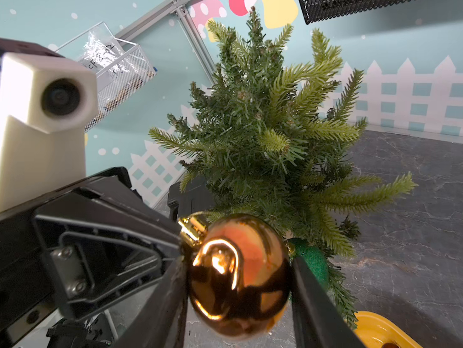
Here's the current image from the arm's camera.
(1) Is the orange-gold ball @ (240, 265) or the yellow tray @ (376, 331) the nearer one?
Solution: The closer one is the orange-gold ball.
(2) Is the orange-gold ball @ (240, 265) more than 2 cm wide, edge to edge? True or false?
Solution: True
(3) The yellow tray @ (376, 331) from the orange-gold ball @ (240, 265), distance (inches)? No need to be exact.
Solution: It comes to 14 in.
